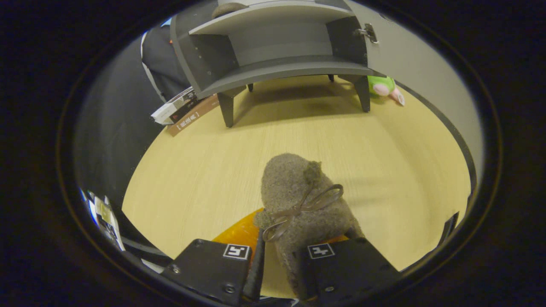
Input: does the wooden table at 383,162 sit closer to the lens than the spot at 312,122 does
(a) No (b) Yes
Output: b
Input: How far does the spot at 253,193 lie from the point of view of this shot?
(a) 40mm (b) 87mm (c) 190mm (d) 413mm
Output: c
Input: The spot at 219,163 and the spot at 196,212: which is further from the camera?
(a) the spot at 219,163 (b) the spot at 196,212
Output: a
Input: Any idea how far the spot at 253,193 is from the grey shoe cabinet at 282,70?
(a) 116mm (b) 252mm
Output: b
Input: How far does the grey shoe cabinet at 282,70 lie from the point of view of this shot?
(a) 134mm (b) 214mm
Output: b
